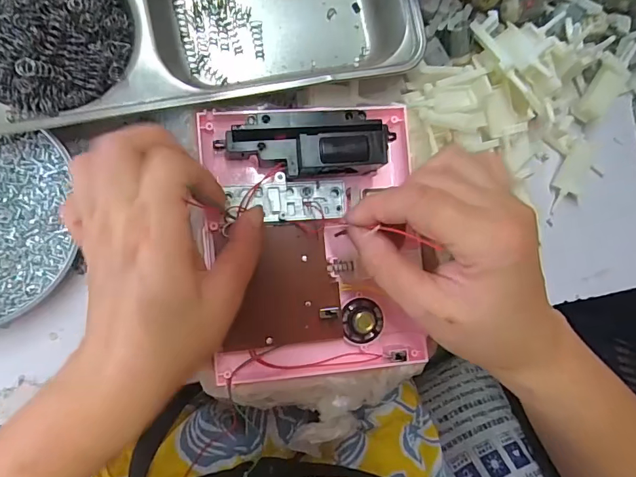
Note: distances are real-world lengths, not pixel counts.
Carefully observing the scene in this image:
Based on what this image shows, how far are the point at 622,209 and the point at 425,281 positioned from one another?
0.24 metres

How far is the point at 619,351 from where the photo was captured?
858 millimetres

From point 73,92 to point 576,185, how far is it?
1.167ft

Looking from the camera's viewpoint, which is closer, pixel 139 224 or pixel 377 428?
pixel 139 224

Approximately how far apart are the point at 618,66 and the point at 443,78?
5.24 inches

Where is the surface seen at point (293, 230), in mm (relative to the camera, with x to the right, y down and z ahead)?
(-16, -5, 266)

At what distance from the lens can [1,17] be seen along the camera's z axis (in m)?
0.23

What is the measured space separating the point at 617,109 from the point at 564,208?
0.09 m

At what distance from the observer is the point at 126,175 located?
0.21m

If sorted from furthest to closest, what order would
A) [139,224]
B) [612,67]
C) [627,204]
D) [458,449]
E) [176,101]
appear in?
[458,449] → [627,204] → [612,67] → [176,101] → [139,224]

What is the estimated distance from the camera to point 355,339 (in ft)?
0.90

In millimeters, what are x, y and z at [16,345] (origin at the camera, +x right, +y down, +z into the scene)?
(-191, 68, 268)

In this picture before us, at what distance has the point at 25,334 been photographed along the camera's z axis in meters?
0.27

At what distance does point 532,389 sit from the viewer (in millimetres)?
227

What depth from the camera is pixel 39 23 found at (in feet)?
0.76

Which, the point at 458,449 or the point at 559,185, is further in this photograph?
the point at 458,449

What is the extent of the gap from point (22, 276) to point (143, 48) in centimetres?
15.4

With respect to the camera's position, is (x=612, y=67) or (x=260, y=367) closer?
(x=260, y=367)

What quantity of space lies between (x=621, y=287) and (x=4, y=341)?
0.45 m

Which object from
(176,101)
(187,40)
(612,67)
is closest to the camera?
(176,101)

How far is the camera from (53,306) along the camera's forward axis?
275 mm

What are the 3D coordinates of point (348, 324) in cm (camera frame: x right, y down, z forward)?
(1.9, 5.5, 27.4)

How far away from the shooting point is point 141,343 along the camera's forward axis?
0.646 feet
